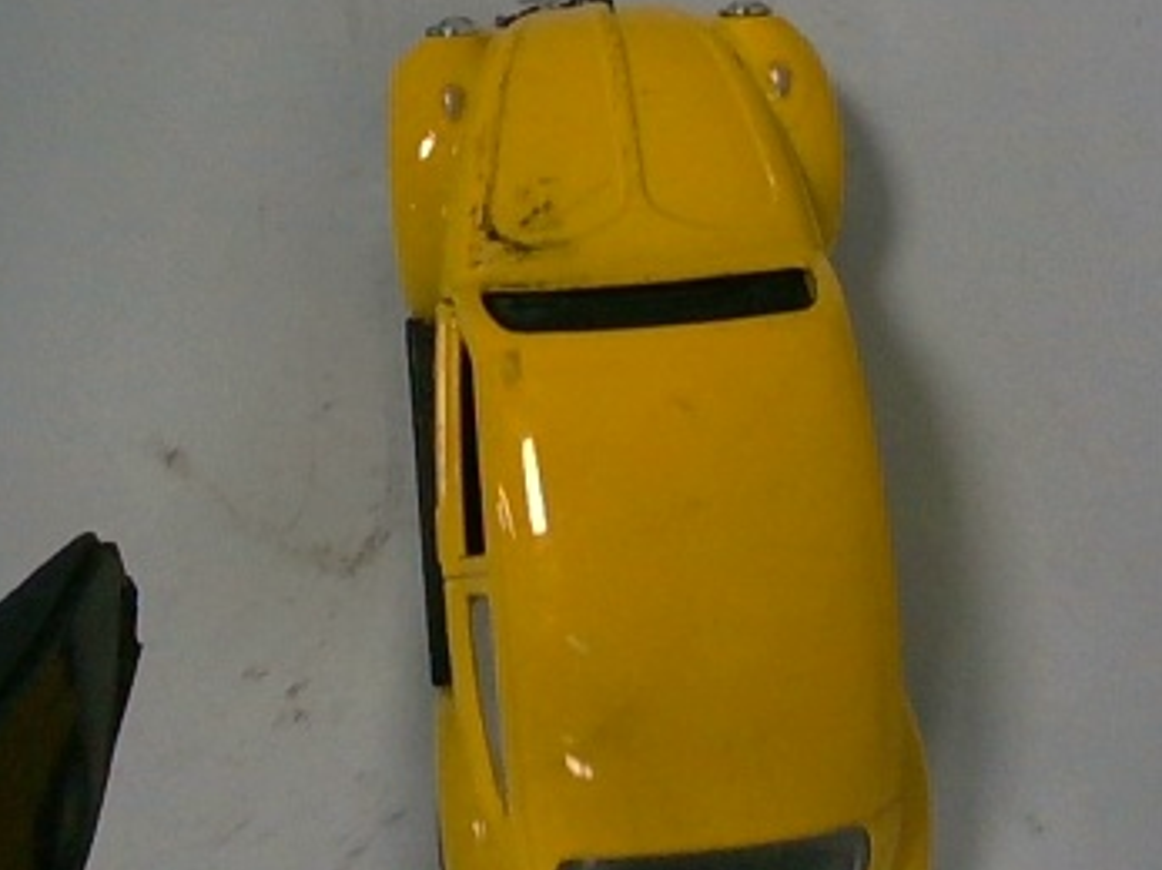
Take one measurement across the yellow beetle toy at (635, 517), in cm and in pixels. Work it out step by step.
Real size ≈ 4.1 cm
Opposite edges: (425, 534), (885, 498)
Size in the image = √((885 − 425)² + (534 − 498)²) = 461 px
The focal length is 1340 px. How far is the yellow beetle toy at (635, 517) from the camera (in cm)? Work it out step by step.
Distance from the camera = focal length × real size ÷ size in the image = 1340 × 4.1 ÷ 461 = 11.9 cm
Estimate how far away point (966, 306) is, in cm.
15.1
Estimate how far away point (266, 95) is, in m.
0.155
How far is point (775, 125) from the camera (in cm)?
13.5
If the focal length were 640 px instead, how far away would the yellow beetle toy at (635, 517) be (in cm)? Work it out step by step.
Distance from the camera = focal length × real size ÷ size in the image = 640 × 4.1 ÷ 461 = 5.7 cm
